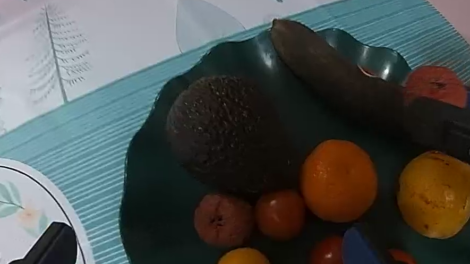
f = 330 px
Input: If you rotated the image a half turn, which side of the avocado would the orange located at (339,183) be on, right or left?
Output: left
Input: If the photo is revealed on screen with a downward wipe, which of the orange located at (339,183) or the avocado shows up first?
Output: the avocado
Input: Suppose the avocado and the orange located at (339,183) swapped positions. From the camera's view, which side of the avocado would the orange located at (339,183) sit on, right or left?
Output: left
